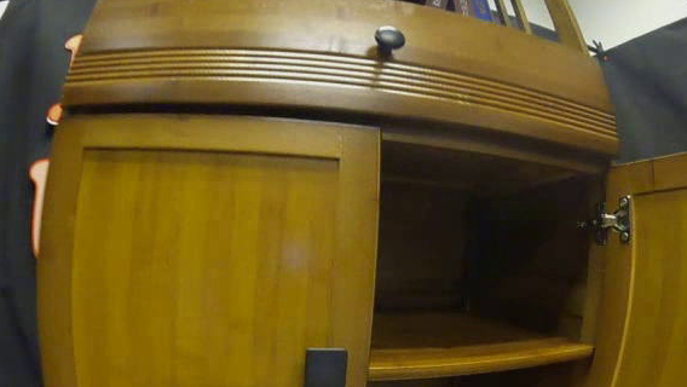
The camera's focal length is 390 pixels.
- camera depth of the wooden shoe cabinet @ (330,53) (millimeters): 302
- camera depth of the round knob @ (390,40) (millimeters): 299
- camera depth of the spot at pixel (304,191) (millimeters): 291
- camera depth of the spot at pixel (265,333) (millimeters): 268
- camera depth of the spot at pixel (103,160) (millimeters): 263
